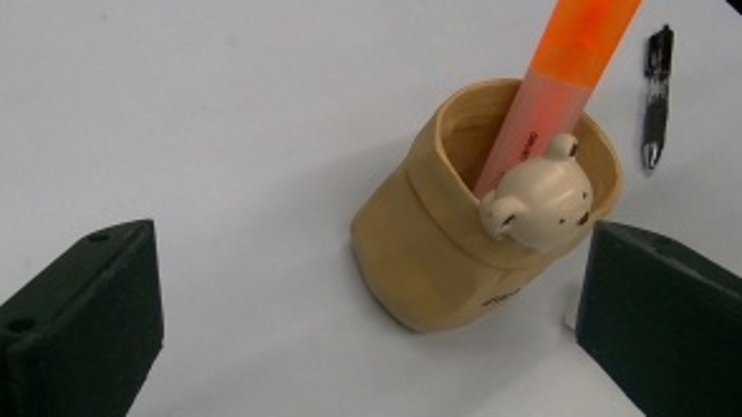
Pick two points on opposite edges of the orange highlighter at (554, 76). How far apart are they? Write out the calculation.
Real span ≈ 2.3 cm
Edges: (530, 64), (589, 94)
Span in pixels = sqrt((589 - 530)^2 + (94 - 64)^2) = 66 px
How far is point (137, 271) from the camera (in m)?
0.089
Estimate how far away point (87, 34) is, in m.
0.266
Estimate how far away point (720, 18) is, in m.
0.436
